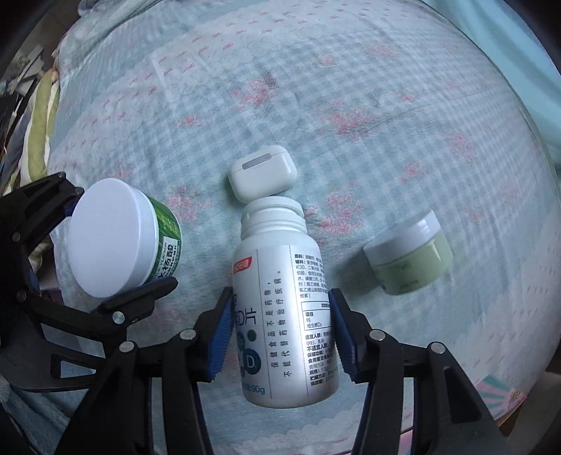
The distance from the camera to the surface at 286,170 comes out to 17.4 cm.
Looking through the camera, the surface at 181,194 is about 19.4 cm away.
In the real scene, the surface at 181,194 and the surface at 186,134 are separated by 6.9 cm, point to point.
